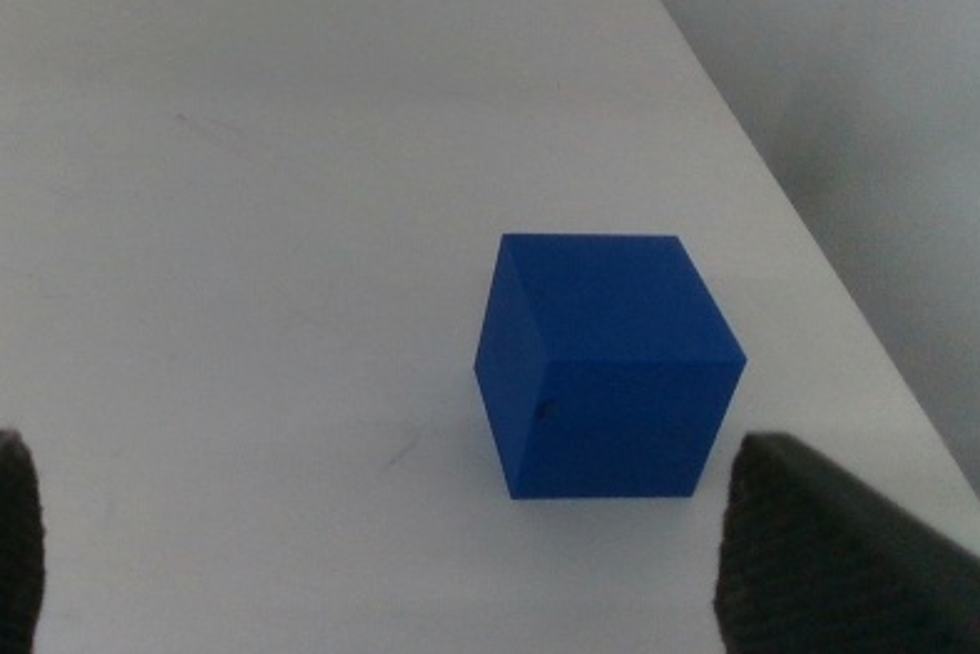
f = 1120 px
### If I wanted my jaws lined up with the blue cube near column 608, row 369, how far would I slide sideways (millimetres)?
60 mm to the right or so.

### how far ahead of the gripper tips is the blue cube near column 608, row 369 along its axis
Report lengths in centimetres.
About 14.1 cm.

